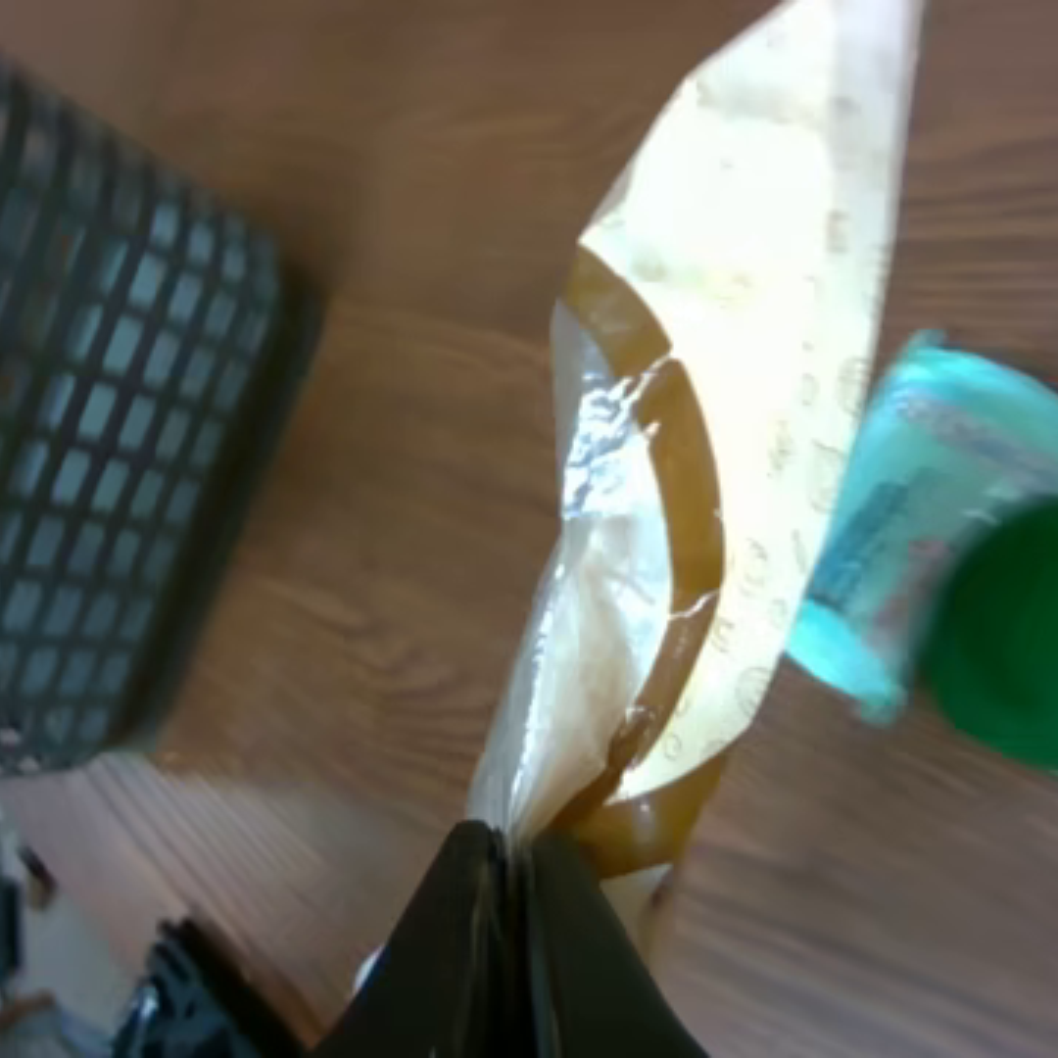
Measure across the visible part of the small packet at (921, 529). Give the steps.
True span ≈ 12.1 cm
Edge pixels: (809, 672), (1037, 383)
Span in the image = √((1037 − 809)² + (672 − 383)²) = 368 px
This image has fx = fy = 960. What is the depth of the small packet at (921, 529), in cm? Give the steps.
Depth = focal length × true span ÷ span in the image = 960 × 12.1 ÷ 368 = 31.6 cm
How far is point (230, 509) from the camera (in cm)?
58.1
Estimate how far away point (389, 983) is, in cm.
6.3
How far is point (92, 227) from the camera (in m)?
0.451
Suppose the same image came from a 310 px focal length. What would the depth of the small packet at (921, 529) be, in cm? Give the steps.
Depth = focal length × true span ÷ span in the image = 310 × 12.1 ÷ 368 = 10.2 cm
